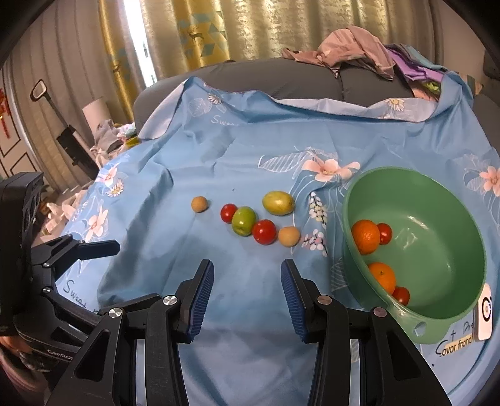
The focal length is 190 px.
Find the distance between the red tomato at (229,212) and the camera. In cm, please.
27.2 centimeters.

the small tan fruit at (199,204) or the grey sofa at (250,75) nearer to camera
The small tan fruit.

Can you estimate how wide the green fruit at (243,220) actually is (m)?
0.030 meters.

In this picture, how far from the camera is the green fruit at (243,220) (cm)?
24.7 centimeters.

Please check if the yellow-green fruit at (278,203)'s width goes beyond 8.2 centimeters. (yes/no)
No.

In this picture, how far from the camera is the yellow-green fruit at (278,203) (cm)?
25.9 centimeters.

